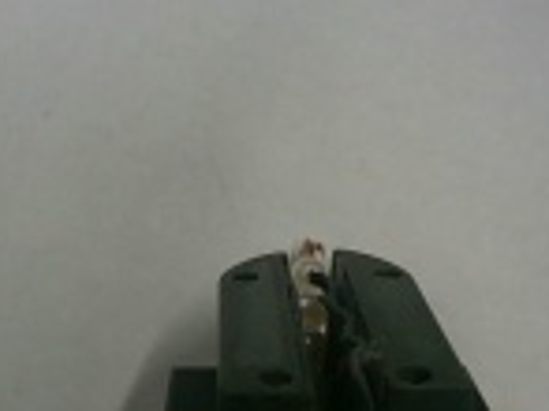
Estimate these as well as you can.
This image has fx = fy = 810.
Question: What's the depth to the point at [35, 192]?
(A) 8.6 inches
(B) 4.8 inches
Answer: (B) 4.8 inches

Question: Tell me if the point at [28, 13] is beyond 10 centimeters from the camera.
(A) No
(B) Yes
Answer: (B) Yes

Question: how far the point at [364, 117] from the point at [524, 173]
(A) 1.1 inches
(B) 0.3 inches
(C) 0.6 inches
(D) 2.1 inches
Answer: (A) 1.1 inches

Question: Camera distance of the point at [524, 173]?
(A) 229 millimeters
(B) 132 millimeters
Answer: (B) 132 millimeters

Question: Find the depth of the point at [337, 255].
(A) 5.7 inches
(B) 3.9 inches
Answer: (B) 3.9 inches

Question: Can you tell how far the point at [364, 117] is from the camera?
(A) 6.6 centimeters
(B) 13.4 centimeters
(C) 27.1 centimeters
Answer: (B) 13.4 centimeters

